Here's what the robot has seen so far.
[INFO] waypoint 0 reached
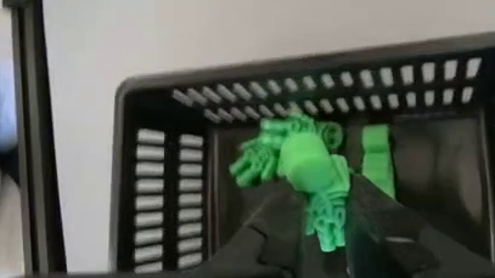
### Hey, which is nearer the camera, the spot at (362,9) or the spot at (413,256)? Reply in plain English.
When the spot at (362,9) and the spot at (413,256) are compared by distance to the camera, the closer is the spot at (413,256).

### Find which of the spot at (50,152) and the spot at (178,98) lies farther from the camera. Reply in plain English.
For the spot at (50,152) versus the spot at (178,98), the deeper object is the spot at (50,152).

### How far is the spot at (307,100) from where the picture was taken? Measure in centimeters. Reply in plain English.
The estimated depth of the spot at (307,100) from the camera is 16.1 cm.

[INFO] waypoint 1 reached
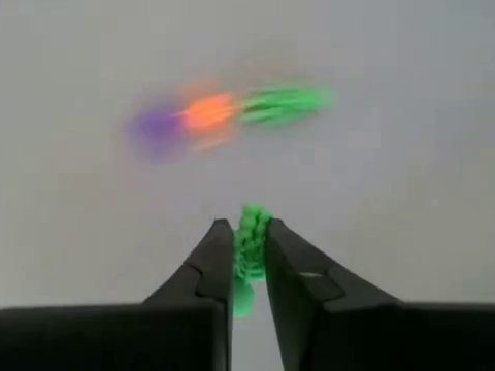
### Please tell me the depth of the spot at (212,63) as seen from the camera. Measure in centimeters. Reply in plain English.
The camera is separated from the spot at (212,63) by 16.2 cm.

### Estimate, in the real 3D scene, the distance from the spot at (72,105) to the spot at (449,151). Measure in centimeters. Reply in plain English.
The 3D distance between the spot at (72,105) and the spot at (449,151) comes to 18.5 cm.

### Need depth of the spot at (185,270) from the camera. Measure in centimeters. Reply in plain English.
From the lens, the spot at (185,270) is about 7.1 cm away.

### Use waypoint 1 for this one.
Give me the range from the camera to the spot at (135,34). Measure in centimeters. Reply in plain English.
From the lens, the spot at (135,34) is about 16.0 cm away.

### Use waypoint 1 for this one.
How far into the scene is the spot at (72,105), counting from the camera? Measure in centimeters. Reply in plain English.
The photo places the spot at (72,105) at a depth of 16.1 cm.

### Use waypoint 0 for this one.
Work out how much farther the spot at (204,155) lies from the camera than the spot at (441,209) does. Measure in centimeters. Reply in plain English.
Subtracting the depth of the spot at (441,209) from that of the spot at (204,155) gives 4.7 cm.

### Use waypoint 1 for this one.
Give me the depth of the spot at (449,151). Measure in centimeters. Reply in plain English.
The distance from the camera to the spot at (449,151) comes out to 16.7 cm.

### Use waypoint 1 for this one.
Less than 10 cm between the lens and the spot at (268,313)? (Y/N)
N

